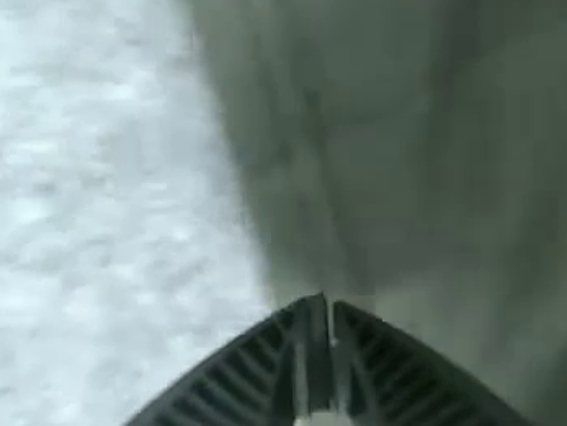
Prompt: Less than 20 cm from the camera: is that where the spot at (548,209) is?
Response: Yes

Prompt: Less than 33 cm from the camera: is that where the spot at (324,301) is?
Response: Yes

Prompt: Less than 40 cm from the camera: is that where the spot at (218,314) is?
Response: Yes

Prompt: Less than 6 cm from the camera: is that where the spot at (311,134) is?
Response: No

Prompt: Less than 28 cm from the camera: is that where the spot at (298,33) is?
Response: Yes

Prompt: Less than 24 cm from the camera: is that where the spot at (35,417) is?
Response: Yes

